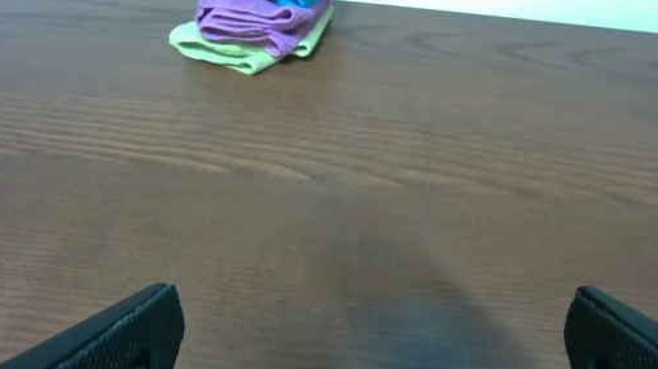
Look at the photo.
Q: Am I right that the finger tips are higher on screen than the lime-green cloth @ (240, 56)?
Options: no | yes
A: no
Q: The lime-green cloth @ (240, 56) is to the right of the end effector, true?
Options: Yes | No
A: No
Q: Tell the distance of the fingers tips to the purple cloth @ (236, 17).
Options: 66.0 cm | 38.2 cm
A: 38.2 cm
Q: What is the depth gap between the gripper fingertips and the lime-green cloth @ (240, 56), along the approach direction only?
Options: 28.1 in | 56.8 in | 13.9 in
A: 13.9 in
